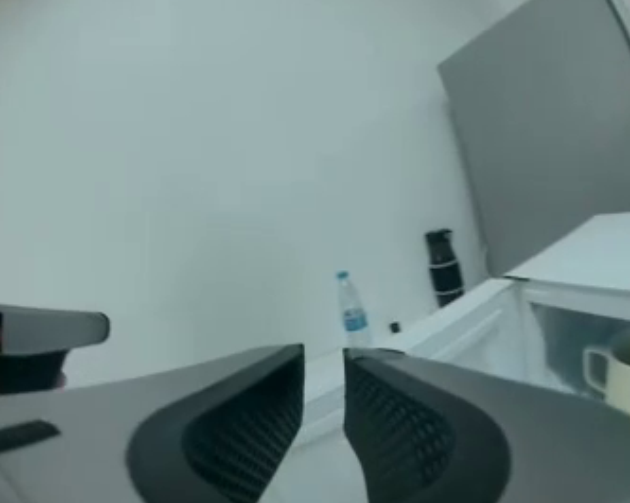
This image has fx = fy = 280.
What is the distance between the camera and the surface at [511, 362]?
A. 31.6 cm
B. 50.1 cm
A
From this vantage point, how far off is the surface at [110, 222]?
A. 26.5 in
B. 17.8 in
A
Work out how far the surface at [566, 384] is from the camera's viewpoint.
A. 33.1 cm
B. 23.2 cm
A
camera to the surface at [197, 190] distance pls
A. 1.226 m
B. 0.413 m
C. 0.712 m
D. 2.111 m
C
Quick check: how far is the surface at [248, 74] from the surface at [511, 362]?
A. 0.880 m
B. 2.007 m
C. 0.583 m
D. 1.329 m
A
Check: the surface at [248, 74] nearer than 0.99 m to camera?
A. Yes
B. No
A
